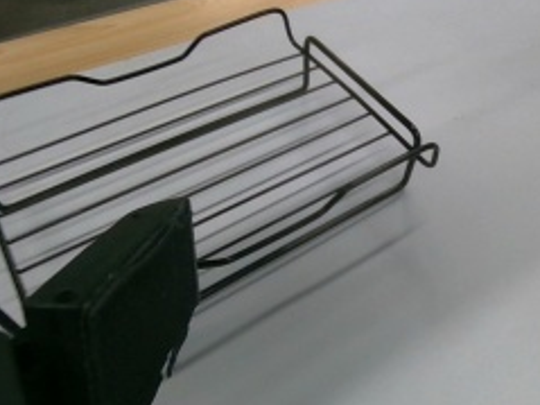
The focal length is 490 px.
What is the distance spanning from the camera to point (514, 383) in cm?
21.2

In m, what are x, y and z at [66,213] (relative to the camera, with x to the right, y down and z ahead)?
(-0.109, 0.006, 0.288)

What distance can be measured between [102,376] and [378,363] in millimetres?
179

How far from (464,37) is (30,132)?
327 millimetres

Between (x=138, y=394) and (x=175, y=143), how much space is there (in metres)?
0.256

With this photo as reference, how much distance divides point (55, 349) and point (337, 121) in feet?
0.917

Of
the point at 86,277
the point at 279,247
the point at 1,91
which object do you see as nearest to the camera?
the point at 86,277

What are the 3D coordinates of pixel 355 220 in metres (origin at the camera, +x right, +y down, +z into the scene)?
(0.049, 0.010, 0.274)

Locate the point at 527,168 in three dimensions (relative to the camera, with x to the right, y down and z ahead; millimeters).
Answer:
(165, -22, 293)

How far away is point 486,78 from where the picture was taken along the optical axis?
1.150ft

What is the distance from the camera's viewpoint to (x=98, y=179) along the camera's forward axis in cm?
30.3

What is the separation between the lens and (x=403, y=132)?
0.317 metres

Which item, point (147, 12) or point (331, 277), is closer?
point (331, 277)

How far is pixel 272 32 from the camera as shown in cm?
39.3

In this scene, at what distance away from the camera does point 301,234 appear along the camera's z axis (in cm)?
27.0

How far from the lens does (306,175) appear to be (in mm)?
298

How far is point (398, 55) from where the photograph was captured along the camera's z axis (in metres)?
0.370

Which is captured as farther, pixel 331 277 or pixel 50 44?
pixel 50 44

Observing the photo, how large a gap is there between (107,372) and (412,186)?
0.808 ft

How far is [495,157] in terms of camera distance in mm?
300

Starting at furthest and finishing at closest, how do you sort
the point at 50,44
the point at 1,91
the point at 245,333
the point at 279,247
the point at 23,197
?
the point at 50,44 > the point at 1,91 > the point at 23,197 > the point at 279,247 > the point at 245,333

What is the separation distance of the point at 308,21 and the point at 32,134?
22.0 centimetres

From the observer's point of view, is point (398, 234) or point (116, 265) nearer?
point (116, 265)
